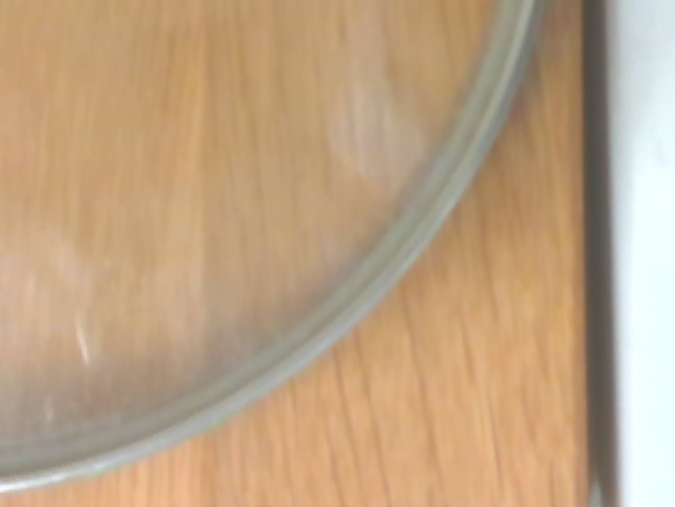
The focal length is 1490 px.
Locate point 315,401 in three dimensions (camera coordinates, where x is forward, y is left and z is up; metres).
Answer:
(0.206, 0.003, -0.020)

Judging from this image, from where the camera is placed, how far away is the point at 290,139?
203 mm

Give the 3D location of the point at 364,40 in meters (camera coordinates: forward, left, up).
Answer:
(0.203, -0.004, 0.029)

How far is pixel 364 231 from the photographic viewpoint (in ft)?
0.669

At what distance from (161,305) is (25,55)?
0.127 feet

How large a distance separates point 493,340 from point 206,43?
2.21 inches

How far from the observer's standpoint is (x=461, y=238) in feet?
0.672

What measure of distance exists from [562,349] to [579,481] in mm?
18

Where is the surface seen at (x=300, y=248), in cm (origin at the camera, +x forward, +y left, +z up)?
(20.4, 0.5, 0.1)

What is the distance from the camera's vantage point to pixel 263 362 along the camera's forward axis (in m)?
0.204

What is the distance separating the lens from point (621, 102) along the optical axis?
207 millimetres

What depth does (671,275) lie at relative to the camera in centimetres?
20.8

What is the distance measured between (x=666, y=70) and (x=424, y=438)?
6.1 centimetres

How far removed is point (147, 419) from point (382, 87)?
2.16 inches

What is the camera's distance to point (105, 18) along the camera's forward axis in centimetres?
20.2

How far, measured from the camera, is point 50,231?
20.3cm

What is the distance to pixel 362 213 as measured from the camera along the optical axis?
0.204m

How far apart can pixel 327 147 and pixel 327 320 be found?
23 millimetres
